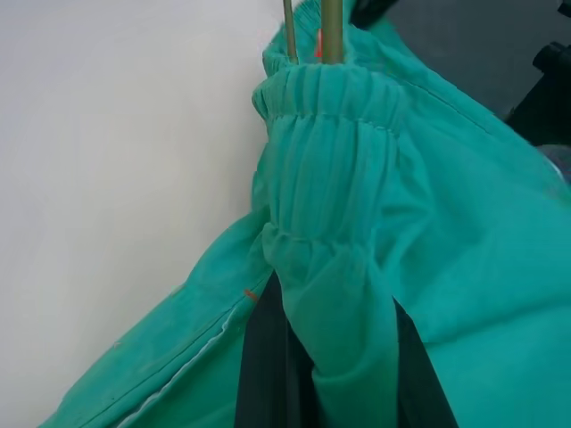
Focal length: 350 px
From the look of it, the spot at pixel column 284, row 268 is 2.5 inches from the camera.
The camera sees the spot at pixel column 299, row 266 at a depth of 2.5 inches.
The Euclidean distance from the spot at pixel column 191, row 353 to the spot at pixel column 385, row 170 measures 2.8 inches.
Measured from the camera, the spot at pixel column 308, row 98 is 2.4 inches away.
